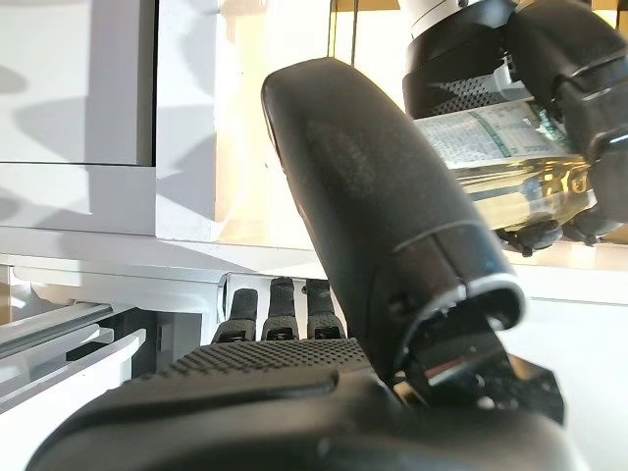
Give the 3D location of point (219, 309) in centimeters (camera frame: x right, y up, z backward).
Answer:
(-8.6, -7.5, -28.5)

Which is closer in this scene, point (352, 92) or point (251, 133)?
point (352, 92)

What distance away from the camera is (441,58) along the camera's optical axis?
0.169 meters

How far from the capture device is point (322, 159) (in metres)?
0.068

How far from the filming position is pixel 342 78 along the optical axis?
7.4cm

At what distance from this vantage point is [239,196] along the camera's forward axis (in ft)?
0.727

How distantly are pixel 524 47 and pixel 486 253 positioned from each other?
0.138 meters

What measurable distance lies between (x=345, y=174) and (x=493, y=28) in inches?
6.23

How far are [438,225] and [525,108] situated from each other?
4.88 inches

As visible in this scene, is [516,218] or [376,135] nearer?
[376,135]

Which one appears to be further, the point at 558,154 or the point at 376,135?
the point at 558,154

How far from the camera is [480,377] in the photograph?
52 mm

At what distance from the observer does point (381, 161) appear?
0.204 ft

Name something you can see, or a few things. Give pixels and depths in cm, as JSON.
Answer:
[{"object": "bottle", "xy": [499, 147], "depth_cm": 12.6}]

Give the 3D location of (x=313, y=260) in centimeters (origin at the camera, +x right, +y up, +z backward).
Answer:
(0.2, -1.8, -18.0)

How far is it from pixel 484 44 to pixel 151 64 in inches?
7.91

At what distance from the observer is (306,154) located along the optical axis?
7.1 centimetres

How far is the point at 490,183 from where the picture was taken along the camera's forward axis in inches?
5.01
